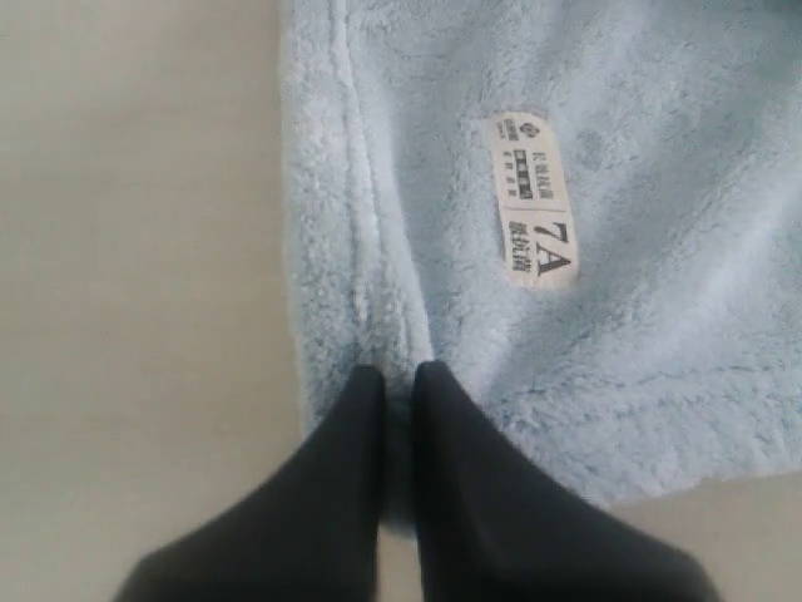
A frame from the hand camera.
gripper opening for the tag near (533, 200) (cm):
2.3
estimated depth of the tag near (533, 200) (cm):
18.5
